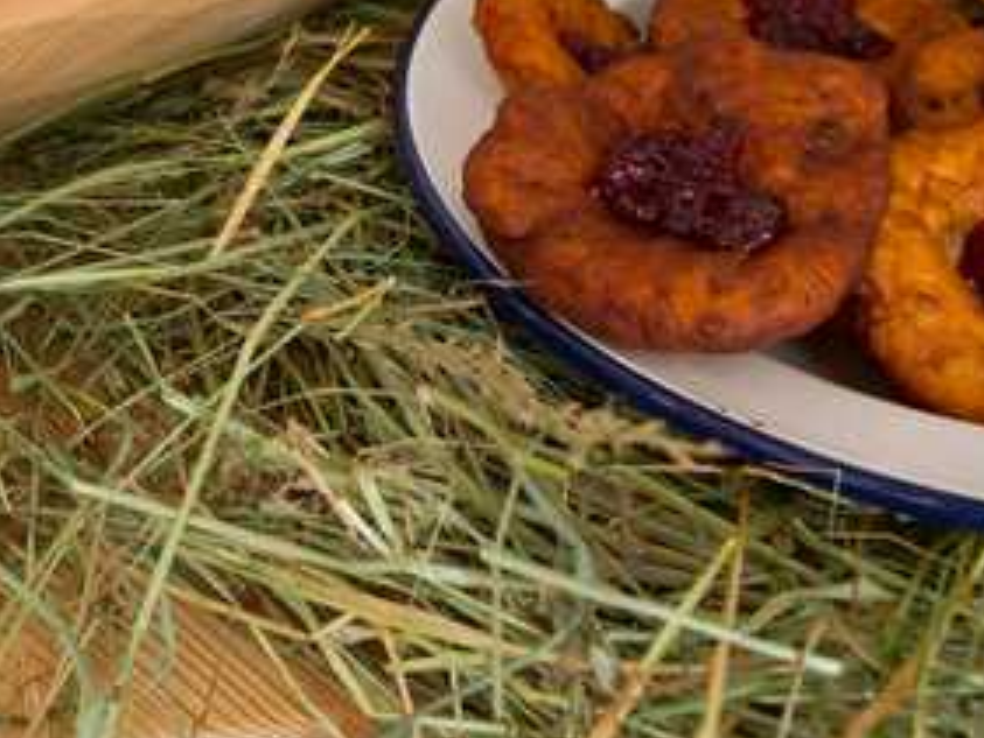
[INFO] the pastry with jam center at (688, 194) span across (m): 0.111
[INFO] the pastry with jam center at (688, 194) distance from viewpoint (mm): 759
